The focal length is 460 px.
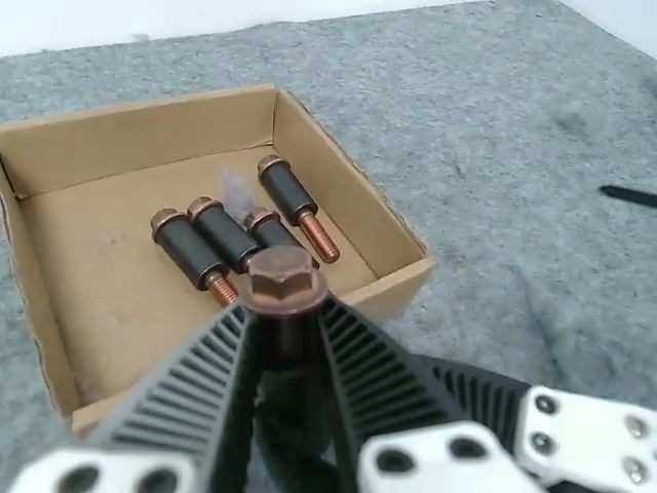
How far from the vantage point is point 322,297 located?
0.360 feet

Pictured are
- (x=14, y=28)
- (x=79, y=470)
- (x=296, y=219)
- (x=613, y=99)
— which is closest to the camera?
(x=79, y=470)

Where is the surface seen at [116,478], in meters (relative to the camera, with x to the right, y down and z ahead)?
(-0.032, 0.034, 0.070)

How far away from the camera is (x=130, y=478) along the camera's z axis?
2.75 inches

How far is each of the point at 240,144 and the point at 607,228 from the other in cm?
24.1

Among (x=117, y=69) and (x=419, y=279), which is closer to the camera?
(x=419, y=279)

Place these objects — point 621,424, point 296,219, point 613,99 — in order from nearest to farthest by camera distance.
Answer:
point 621,424 < point 296,219 < point 613,99

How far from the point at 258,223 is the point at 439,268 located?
0.334 ft

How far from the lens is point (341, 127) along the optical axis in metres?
0.331

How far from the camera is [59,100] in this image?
0.299 m

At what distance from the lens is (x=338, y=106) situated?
0.349 metres

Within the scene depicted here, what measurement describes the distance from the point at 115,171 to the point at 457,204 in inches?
7.96

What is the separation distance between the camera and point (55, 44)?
1.100 ft

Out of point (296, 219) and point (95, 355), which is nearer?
point (95, 355)

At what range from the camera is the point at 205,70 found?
352mm

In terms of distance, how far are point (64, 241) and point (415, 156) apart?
0.722 ft

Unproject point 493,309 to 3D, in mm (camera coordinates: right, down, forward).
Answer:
(85, 31, 239)

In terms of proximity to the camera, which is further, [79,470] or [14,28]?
[14,28]

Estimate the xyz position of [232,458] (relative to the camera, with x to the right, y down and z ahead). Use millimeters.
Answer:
(-18, 39, 86)

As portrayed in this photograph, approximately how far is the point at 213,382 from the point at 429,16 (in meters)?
0.511

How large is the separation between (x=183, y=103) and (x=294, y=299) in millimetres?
178

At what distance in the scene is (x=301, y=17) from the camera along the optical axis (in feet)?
1.429

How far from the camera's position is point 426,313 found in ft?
0.757
